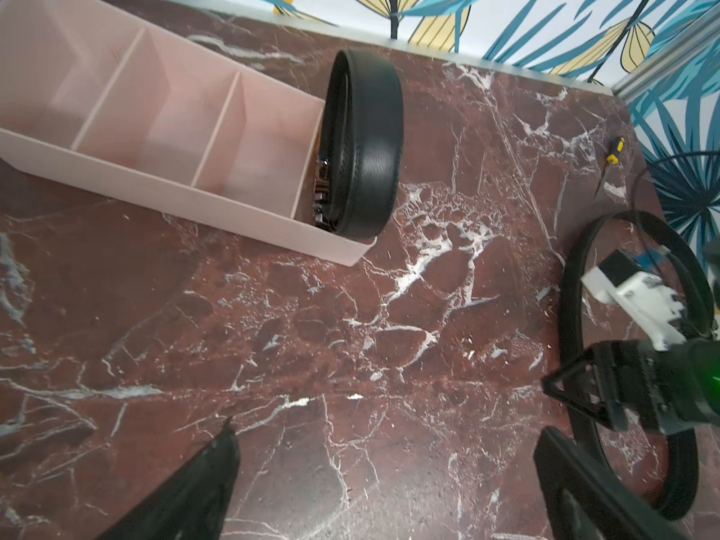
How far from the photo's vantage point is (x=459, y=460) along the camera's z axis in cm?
31.1

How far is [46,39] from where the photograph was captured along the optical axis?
0.921ft

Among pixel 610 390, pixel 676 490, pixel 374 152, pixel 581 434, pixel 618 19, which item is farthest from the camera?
pixel 618 19

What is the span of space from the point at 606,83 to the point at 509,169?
40.5 cm

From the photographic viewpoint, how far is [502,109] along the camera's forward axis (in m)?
0.454

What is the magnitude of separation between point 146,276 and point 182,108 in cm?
16.1

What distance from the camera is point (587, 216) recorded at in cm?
45.7

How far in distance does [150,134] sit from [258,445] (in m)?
0.284

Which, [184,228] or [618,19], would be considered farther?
[618,19]

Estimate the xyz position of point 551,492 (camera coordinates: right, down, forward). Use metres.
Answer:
(0.055, 0.060, 0.082)

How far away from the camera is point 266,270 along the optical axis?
0.992 feet

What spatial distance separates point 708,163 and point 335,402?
2.452 ft

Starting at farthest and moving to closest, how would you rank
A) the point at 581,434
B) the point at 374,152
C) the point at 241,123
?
the point at 581,434, the point at 241,123, the point at 374,152

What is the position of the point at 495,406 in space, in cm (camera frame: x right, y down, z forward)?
(15.8, 14.8, 33.7)

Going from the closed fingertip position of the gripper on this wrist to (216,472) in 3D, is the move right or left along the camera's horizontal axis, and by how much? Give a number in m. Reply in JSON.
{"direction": "left", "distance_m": 0.048}

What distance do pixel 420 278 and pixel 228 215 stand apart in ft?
0.674

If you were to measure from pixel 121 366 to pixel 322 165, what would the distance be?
0.230m

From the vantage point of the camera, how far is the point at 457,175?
1.306ft

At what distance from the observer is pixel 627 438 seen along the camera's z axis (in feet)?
1.254

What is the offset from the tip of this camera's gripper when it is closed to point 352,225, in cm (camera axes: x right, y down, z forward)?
(-1.4, -8.2, 13.7)

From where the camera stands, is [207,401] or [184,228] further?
[184,228]

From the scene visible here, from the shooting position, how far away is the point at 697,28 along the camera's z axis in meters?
0.471

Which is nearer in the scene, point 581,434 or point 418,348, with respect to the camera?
point 418,348

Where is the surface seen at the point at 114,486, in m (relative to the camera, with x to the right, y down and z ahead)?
(-0.177, 0.148, 0.239)

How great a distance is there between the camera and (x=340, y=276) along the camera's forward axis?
321 millimetres

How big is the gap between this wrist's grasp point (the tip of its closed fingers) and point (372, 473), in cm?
23.1

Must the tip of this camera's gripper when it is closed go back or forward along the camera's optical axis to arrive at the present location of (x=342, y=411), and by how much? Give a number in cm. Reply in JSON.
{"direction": "forward", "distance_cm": 19.7}
